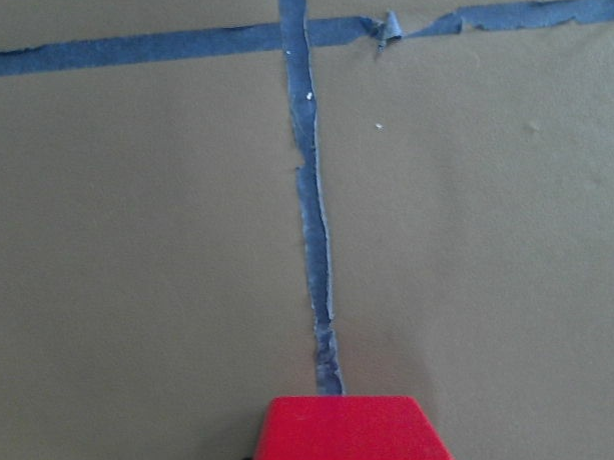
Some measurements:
depth of the spot at 374,189:
16 cm.
depth of the spot at 190,438:
16 cm.
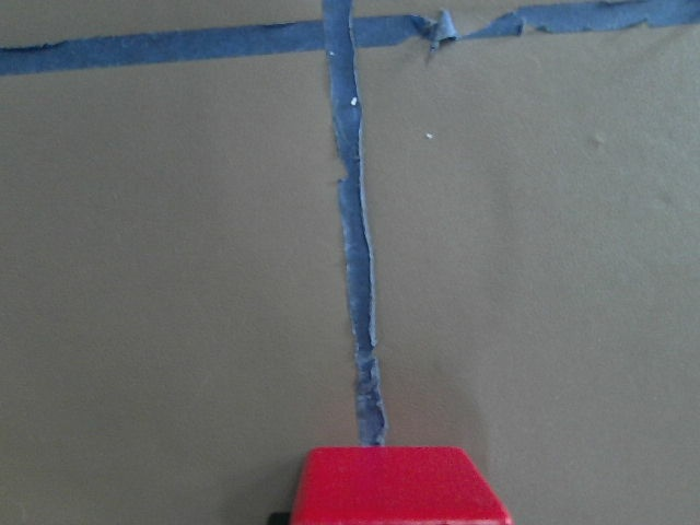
depth of the spot at 196,371:
16 cm.
depth of the spot at 604,286:
16 cm.
